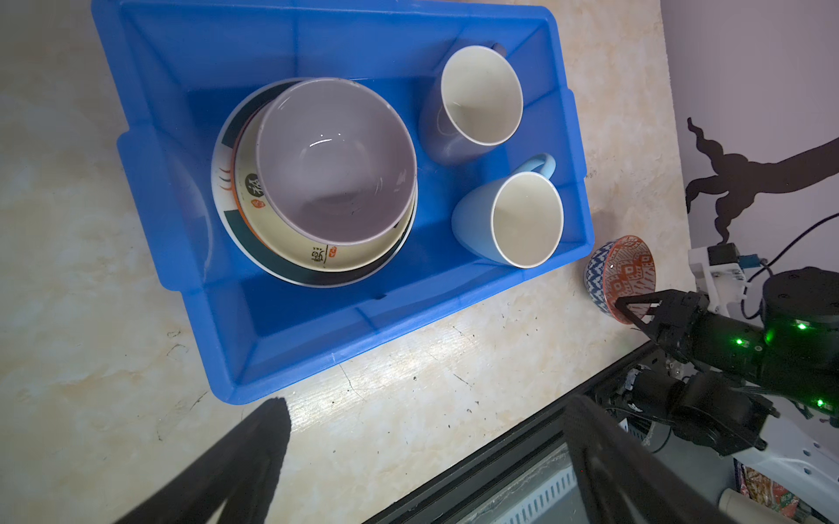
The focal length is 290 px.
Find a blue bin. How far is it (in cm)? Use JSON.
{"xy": [150, 149], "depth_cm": 17.0}
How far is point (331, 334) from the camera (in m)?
0.237
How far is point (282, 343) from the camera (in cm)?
25.0
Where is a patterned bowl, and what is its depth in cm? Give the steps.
Pixel: (622, 267)
Edges: (598, 307), (644, 242)
Size in pixels = √((644 - 598)² + (307 - 242)²) = 80 px
Actual size ≈ 11.3 cm
Distance = focal length · actual size / size in pixels = 290 · 11.3 / 80 = 41.0 cm
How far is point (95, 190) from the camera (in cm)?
23.1
